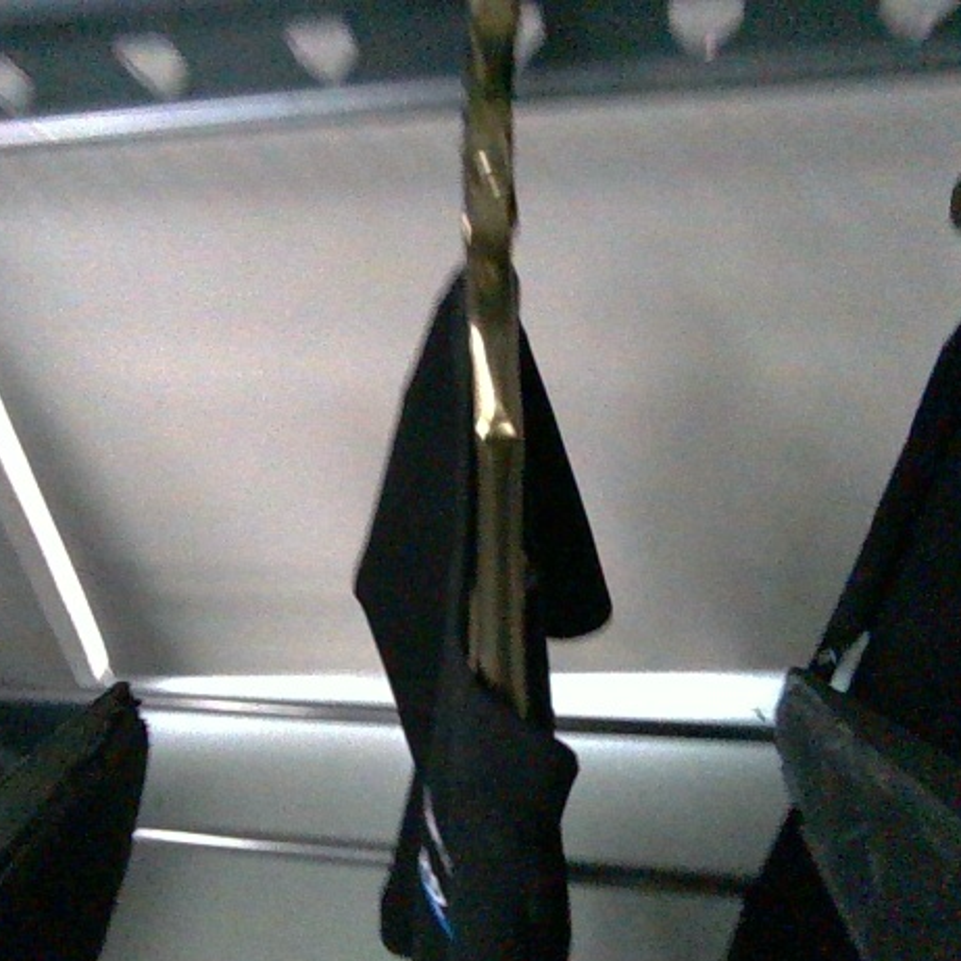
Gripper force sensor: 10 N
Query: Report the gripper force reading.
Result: The gripper force reading is 10 N.
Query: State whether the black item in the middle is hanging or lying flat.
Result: It is hanging.
Query: What do the fingertips have to move, sideways, up/down and forward/back, to reach the rail at <121, 71>?
Result: Left: 9.1 centimetres, then up: 5.9 centimetres, then forward: 23.2 centimetres.
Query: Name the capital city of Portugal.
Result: Lisbon
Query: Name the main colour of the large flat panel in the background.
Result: Pale grey
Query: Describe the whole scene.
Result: A black item hangs in the middle, with a shiny gold-coloured strip in front of it. Behind it is a pale grey panel with bright horizontal strips below and a dark, perforated bar across the top. Dark shapes show at the lower left and along the right side.
